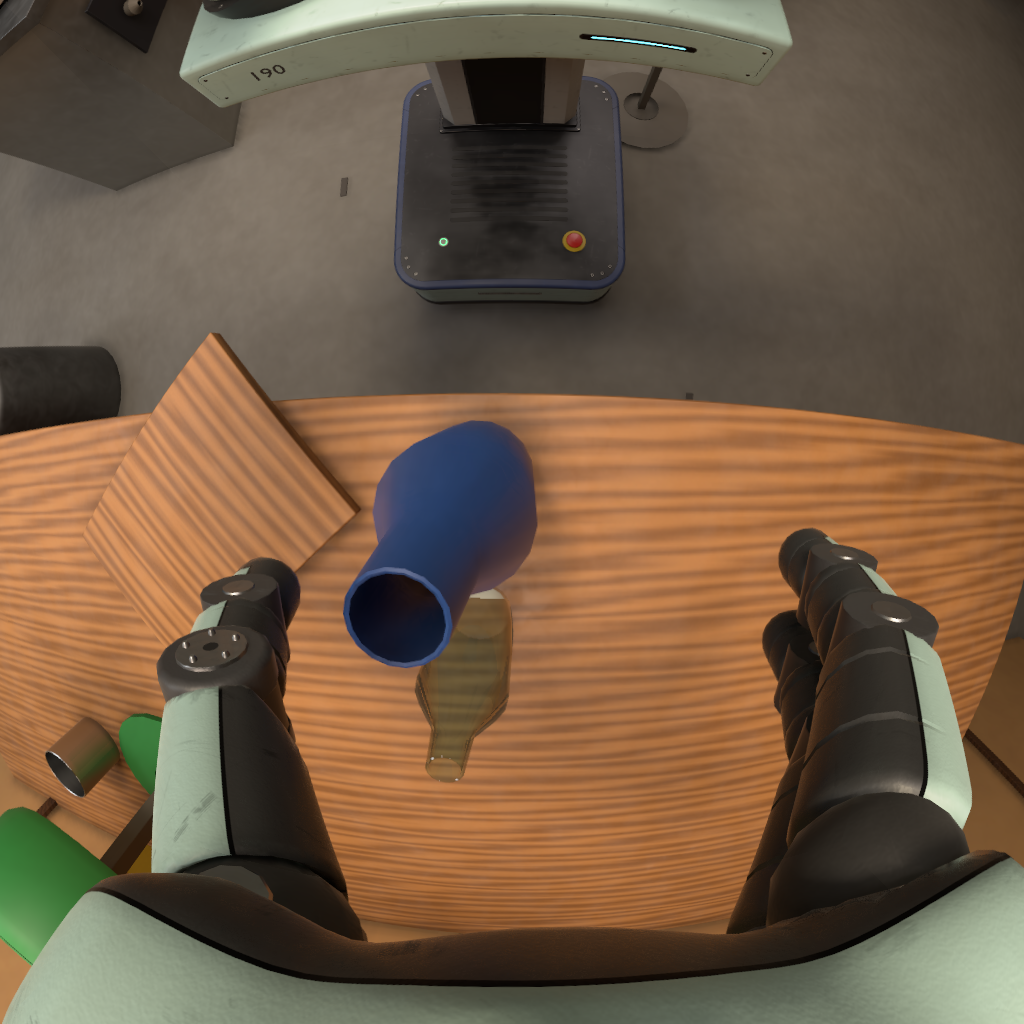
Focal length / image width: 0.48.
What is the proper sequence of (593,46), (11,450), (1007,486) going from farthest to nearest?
(11,450)
(1007,486)
(593,46)

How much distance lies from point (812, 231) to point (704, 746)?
1384 millimetres

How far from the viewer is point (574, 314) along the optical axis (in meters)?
1.169

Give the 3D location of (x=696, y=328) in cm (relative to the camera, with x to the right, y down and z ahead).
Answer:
(48.7, -48.4, 116.2)

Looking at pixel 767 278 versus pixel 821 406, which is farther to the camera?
pixel 821 406

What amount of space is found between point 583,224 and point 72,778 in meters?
1.445

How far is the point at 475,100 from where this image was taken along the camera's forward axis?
2.326 feet

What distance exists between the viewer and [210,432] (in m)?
0.420

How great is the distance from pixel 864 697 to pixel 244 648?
0.111m

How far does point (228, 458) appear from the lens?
0.426m

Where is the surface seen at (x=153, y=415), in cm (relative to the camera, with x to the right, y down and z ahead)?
(-38.4, -10.3, 41.7)

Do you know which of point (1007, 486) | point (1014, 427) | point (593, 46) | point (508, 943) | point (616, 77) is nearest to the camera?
point (508, 943)

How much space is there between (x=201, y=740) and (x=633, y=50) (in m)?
0.482

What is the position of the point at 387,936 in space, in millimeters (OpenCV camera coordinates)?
(-226, 770, 627)

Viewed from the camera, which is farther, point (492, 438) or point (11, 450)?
point (11, 450)

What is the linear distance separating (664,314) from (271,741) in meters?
1.297

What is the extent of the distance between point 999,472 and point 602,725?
24.46 inches

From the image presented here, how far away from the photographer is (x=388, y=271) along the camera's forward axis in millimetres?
1153

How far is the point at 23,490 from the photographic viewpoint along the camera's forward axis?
1.531 ft

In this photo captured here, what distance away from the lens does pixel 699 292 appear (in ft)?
3.727

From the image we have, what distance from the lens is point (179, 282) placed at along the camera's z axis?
3.800 feet

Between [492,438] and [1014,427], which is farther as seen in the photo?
[1014,427]

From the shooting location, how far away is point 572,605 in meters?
0.469
